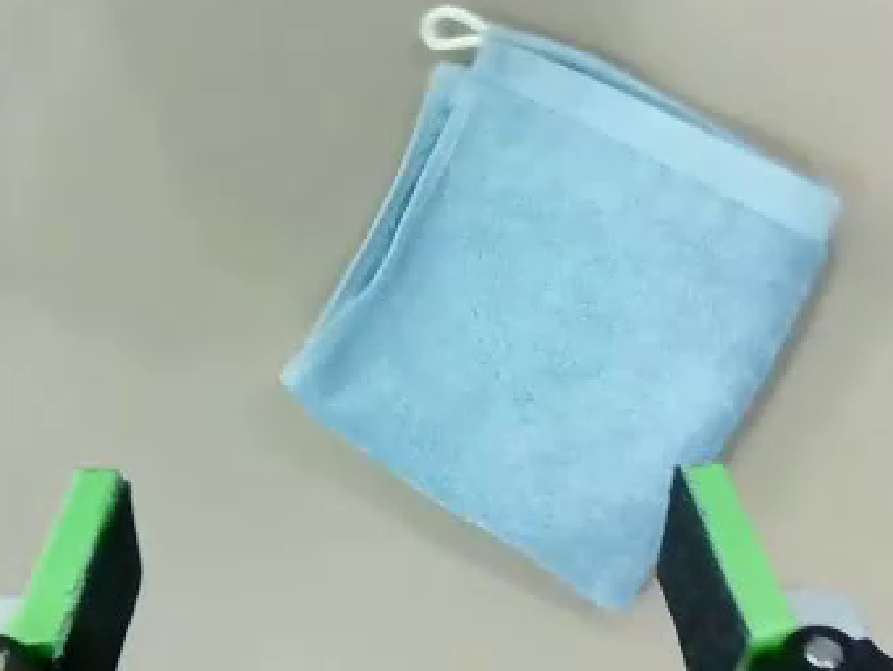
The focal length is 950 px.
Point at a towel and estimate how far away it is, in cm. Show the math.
Position in the image: (580, 310)
Edges: (383, 206), (743, 416)
Apparent size = √((743 - 383)² + (416 - 206)²) = 417 px
Real size ≈ 17.0 cm
Depth = focal length · real size / apparent size = 950 · 17.0 / 417 = 38.7 cm
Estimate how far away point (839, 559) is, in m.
0.331
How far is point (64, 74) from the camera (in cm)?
51.0
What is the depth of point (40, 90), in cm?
51.5
